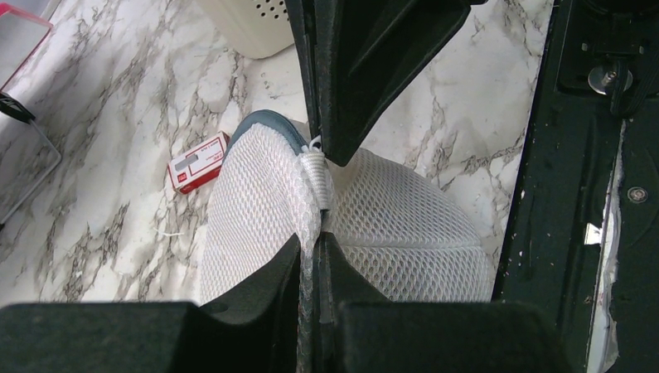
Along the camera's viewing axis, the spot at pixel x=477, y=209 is 11.5 inches out.
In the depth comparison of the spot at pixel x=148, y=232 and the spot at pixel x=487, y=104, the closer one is the spot at pixel x=487, y=104.
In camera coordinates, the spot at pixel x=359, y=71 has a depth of 5.4 inches.
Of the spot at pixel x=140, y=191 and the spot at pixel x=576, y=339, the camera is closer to the spot at pixel x=576, y=339.
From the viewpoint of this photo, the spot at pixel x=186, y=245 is 14.1 inches away.
